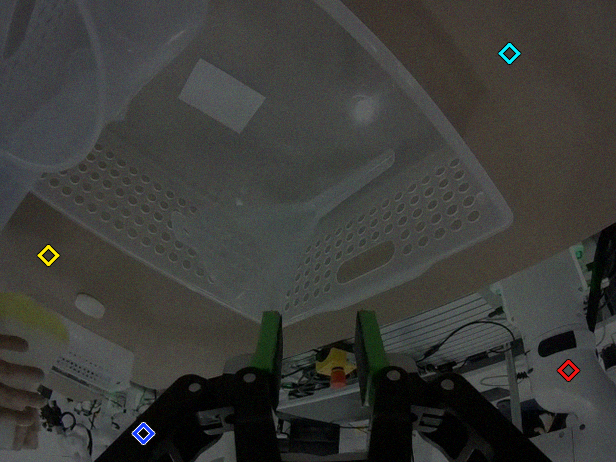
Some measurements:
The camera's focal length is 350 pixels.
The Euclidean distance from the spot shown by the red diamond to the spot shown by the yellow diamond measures 71.8 centimeters.
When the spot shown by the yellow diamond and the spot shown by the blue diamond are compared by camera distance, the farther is the spot shown by the yellow diamond.
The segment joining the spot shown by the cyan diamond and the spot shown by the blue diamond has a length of 25.1 centimeters.
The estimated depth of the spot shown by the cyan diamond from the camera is 16.6 centimeters.
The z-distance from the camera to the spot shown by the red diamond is 33.9 centimeters.
